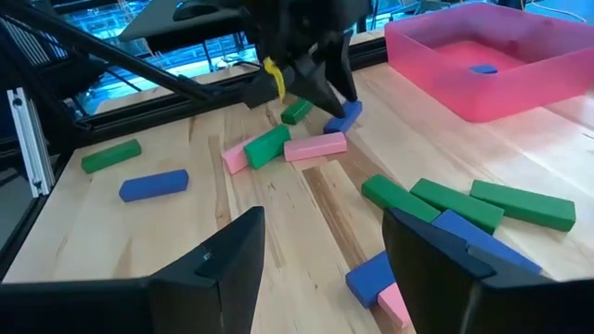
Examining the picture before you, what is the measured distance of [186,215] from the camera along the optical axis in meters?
0.321

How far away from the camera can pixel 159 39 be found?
791 mm

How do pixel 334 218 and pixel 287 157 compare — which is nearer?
pixel 334 218

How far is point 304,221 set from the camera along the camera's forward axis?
0.954 ft

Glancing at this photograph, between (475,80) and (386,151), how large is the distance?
0.406ft

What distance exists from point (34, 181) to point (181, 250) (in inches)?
10.44

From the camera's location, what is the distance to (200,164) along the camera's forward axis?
390mm

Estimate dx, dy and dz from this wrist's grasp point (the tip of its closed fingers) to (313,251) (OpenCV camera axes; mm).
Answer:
(-3, 55, 154)

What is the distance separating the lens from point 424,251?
7.8cm

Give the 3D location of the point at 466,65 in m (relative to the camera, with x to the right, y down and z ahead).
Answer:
(0.265, -0.166, 0.491)

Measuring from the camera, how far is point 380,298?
0.689 ft

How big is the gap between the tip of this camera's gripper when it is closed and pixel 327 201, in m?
0.199

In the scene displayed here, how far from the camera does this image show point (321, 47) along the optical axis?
336 mm

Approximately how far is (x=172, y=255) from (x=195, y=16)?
0.711 meters

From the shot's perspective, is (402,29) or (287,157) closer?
(287,157)

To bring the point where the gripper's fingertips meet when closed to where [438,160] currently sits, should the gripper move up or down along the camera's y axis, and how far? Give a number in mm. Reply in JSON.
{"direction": "up", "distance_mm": 26}

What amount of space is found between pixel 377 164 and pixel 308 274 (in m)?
0.150

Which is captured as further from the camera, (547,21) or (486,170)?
(547,21)

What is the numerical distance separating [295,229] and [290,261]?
0.034m

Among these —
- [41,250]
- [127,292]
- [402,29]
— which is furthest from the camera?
[402,29]

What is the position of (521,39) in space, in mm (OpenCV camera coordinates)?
(336, -198, 465)

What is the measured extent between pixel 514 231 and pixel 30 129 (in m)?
0.570

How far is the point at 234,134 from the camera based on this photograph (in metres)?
0.436

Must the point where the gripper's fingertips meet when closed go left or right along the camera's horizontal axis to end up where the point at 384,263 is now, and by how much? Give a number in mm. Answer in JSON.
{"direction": "right", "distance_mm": 50}

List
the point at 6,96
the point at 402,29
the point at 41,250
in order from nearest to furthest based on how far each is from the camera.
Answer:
1. the point at 41,250
2. the point at 6,96
3. the point at 402,29

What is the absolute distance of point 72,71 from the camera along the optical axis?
191.1 centimetres

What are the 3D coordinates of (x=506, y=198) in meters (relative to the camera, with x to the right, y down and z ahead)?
(0.174, 0.026, 0.258)
